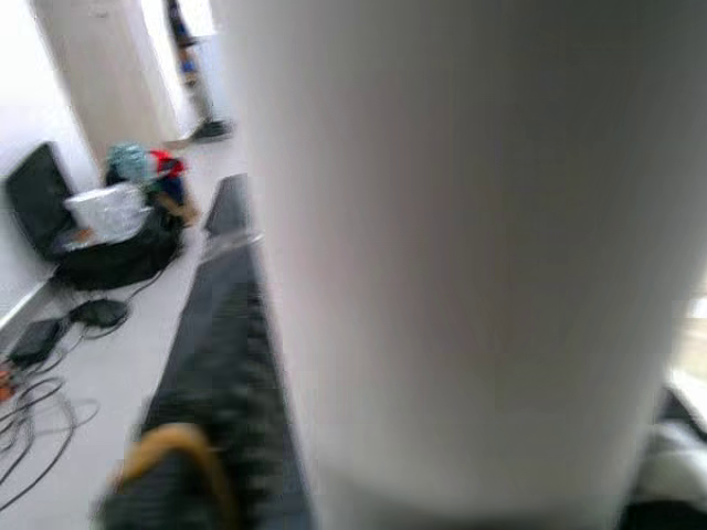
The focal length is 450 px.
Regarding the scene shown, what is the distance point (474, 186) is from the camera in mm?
60

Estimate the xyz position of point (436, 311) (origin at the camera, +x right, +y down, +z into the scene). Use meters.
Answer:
(0.012, 0.008, 0.066)

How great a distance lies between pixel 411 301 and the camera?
66mm

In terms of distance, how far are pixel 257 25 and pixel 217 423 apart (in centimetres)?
6.3

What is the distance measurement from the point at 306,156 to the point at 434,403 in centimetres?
4.4

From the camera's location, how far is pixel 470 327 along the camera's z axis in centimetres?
6.6

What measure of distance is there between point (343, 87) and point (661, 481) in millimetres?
102

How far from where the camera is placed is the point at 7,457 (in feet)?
3.566

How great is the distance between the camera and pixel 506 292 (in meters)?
0.064

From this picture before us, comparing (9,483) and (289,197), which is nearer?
(289,197)

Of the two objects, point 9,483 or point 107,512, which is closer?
point 107,512

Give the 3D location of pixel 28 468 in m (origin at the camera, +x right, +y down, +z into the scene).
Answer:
(-0.776, 0.493, 1.057)

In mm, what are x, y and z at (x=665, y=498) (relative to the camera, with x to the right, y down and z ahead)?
(62, 47, 89)

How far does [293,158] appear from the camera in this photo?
0.212ft

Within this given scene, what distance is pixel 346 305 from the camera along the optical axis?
0.070 m

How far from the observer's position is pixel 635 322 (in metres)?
0.067

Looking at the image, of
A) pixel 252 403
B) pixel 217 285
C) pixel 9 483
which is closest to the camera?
pixel 252 403

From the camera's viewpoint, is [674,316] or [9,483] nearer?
[674,316]

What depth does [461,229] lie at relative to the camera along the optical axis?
6.2 cm

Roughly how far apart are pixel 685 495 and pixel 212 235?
510 mm

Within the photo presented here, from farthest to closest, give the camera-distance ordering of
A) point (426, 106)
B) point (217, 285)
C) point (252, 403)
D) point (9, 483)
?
point (9, 483) → point (217, 285) → point (252, 403) → point (426, 106)

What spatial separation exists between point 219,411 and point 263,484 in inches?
0.58
